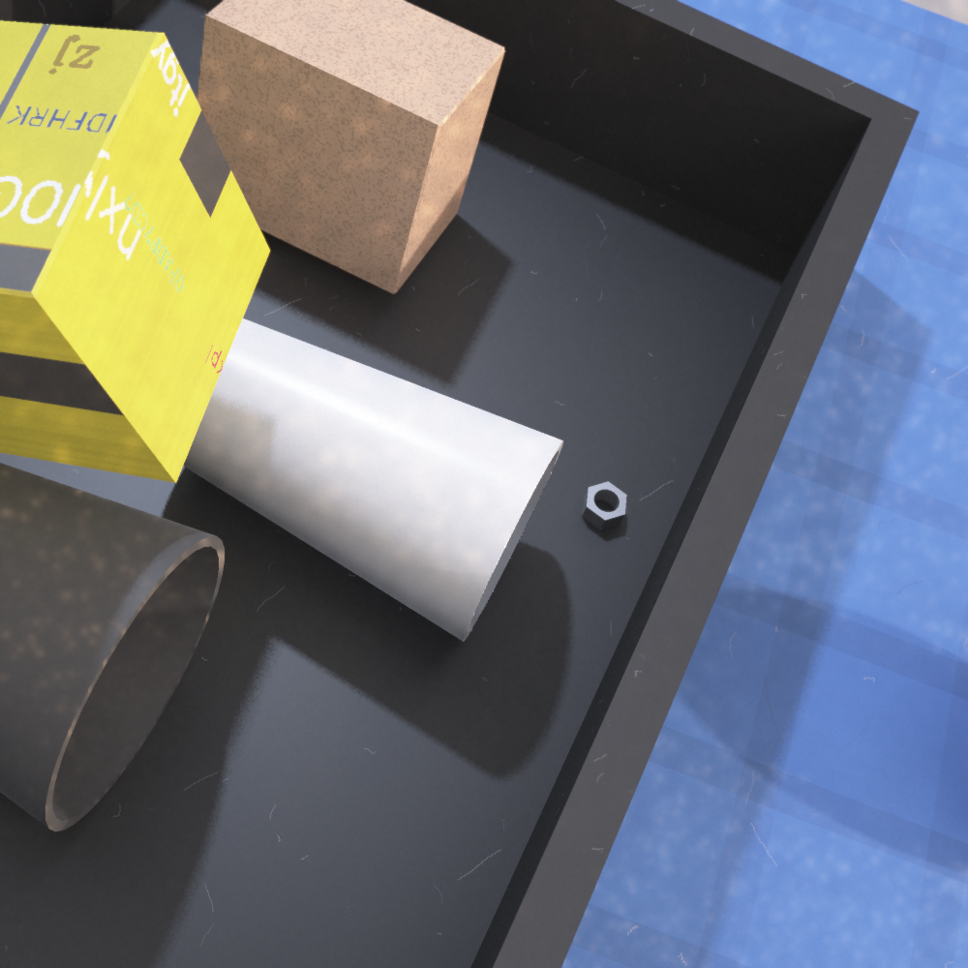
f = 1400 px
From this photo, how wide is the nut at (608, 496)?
14 mm
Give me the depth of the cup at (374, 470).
384 mm
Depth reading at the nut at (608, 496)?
458 mm
